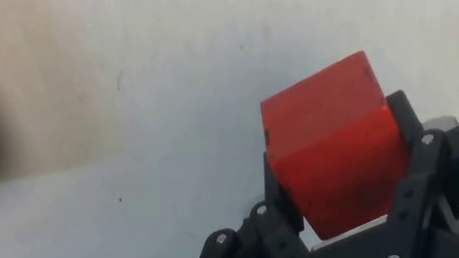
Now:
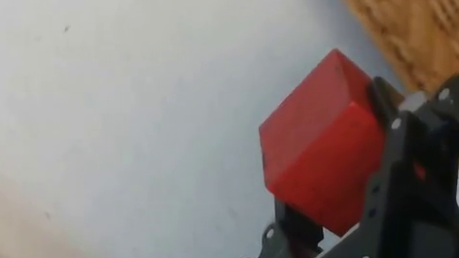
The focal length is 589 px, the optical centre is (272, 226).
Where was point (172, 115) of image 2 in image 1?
out of view
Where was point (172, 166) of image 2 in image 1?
out of view
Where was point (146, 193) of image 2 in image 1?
out of view
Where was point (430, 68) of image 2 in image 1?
out of view
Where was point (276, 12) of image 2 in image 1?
out of view
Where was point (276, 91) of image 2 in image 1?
out of view
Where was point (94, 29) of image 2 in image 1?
out of view
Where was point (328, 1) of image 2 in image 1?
out of view
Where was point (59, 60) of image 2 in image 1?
out of view
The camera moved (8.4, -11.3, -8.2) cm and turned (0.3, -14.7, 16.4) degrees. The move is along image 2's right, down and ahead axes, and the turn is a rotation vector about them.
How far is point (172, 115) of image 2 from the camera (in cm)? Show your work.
Same point in image 1: out of view, so can't triangulate
Estimated depth: about 38.8 cm
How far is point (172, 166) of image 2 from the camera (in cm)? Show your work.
Same point in image 1: out of view, so can't triangulate
Estimated depth: about 41.3 cm
